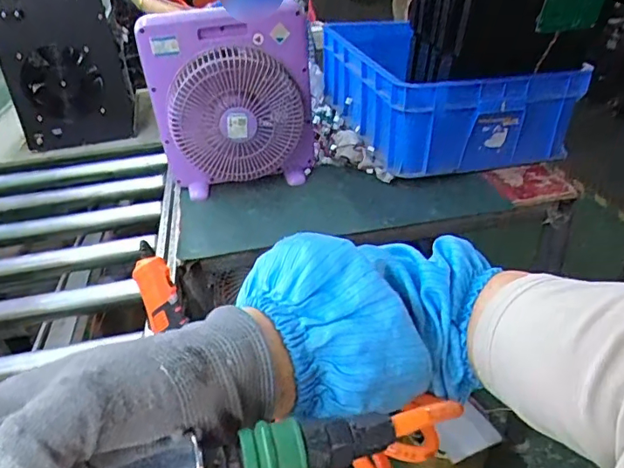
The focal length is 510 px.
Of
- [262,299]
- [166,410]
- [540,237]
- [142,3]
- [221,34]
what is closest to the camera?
[166,410]

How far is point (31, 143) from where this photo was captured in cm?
138.1

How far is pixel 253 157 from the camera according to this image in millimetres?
1024

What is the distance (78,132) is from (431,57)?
3.174 ft

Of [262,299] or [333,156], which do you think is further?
[333,156]

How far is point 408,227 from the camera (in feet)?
3.079

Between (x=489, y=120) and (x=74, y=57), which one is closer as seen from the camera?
(x=489, y=120)

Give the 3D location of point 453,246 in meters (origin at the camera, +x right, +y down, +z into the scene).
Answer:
(0.094, 0.008, 0.339)

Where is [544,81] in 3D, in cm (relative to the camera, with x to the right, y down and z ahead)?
(43.7, -28.6, 96.4)

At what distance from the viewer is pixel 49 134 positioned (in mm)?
1383

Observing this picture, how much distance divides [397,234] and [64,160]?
3.184 ft

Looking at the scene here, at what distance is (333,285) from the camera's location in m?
0.269

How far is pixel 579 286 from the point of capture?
28.0 cm

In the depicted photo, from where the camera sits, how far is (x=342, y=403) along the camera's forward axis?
261mm

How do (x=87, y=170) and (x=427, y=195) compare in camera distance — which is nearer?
(x=427, y=195)

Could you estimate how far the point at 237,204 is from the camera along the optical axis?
1018 millimetres

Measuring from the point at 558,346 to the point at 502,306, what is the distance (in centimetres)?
4.3

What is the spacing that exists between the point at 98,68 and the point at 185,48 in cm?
56.8

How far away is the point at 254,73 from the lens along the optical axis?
0.910 metres

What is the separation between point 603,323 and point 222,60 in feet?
2.675

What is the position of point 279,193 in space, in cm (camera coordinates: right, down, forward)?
(-6.6, -8.3, 105.0)

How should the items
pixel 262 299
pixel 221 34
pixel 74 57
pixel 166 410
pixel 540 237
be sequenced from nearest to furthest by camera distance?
pixel 166 410 → pixel 262 299 → pixel 221 34 → pixel 540 237 → pixel 74 57

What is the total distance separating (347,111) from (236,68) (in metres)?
0.441
